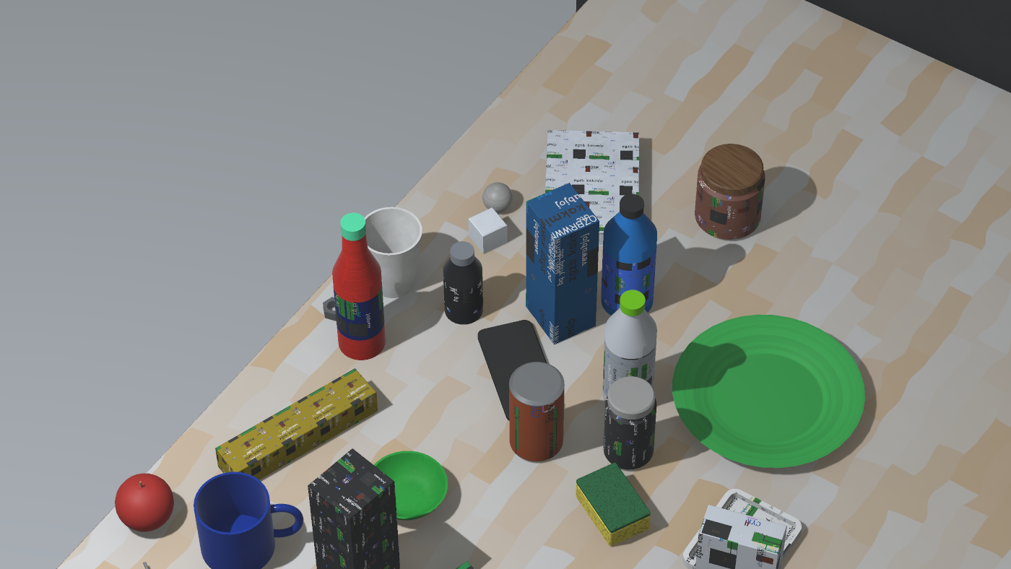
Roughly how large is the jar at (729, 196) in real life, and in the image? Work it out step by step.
True span ≈ 12.5 cm
Opposite edges: (725, 239), (734, 143)
Span in the image = √((734 - 725)² + (239 - 143)²) = 96 px
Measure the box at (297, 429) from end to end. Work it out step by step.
True span ≈ 21.1 cm
Opposite edges: (223, 472), (371, 387)
Span in the image = √((371 - 223)² + (472 - 387)²) = 171 px
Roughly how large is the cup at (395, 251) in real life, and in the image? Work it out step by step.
True span ≈ 11.5 cm
Opposite edges: (392, 207), (399, 297)
Span in the image = √((399 - 392)² + (297 - 207)²) = 90 px
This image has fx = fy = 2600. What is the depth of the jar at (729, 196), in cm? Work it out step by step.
Depth = focal length × true span / span in the image = 2600 × 12.5 / 96 = 338.5 cm
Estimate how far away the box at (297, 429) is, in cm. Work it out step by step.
Depth = focal length × true span / span in the image = 2600 × 21.1 / 171 = 320.8 cm
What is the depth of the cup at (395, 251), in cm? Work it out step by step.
Depth = focal length × true span / span in the image = 2600 × 11.5 / 90 = 332.2 cm
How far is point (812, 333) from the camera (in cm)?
327.3
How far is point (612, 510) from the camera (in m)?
3.08
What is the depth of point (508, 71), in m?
4.74
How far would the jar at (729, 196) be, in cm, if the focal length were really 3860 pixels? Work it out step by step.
Depth = focal length × true span / span in the image = 3860 × 12.5 / 96 = 502.6 cm
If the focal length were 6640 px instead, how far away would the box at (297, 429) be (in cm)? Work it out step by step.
Depth = focal length × true span / span in the image = 6640 × 21.1 / 171 = 819.3 cm
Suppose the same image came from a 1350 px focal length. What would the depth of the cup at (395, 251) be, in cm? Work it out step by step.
Depth = focal length × true span / span in the image = 1350 × 11.5 / 90 = 172.5 cm
